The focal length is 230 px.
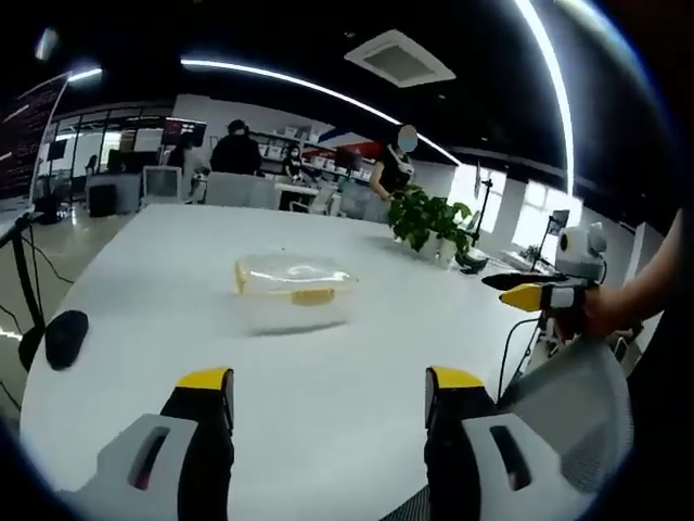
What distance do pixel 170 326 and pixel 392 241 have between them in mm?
954

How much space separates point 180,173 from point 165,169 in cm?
15.7

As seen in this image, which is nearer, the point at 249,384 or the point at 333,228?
the point at 249,384

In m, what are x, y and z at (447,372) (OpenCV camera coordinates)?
(0.051, 0.052, 0.092)

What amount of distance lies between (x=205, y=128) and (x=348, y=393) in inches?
132.27

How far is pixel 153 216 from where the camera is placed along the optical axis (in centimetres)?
63.4

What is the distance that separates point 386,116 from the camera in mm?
4180

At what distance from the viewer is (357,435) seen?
0.18 meters

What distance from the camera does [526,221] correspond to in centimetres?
408.6

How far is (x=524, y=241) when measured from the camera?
13.532 ft

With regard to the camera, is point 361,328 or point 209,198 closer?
point 361,328

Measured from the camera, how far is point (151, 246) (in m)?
0.42

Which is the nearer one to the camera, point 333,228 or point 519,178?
point 333,228

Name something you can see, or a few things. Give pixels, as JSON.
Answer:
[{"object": "clear container", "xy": [295, 292]}]

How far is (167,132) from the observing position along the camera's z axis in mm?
1851

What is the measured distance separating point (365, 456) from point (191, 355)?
0.712ft

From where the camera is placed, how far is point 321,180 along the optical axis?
17.172 feet

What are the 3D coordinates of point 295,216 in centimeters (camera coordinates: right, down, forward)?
(-22.6, -22.8, 111.5)
